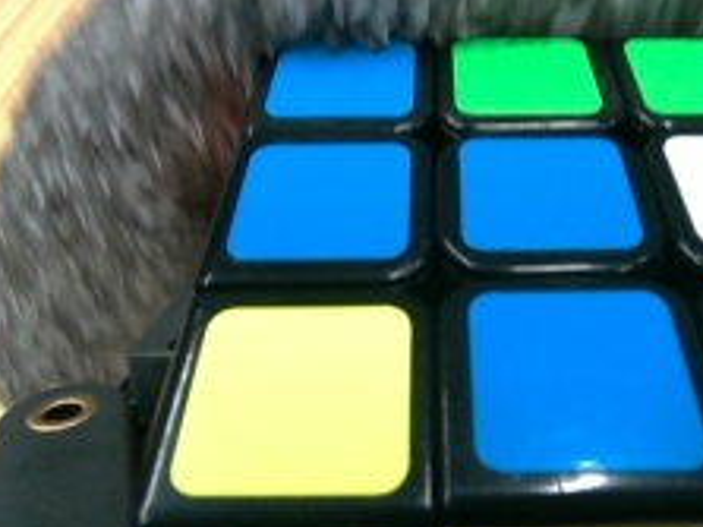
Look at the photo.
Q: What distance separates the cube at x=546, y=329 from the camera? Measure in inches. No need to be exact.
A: 3 in or so.
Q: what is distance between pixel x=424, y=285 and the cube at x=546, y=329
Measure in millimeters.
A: approx 15 mm
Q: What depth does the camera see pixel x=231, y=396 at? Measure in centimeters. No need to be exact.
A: 7 cm or so.
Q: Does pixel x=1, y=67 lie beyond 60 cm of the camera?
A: No.
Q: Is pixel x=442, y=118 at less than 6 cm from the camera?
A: No.
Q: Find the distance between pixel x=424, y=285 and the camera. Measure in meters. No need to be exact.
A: I'd say 0.08 m.
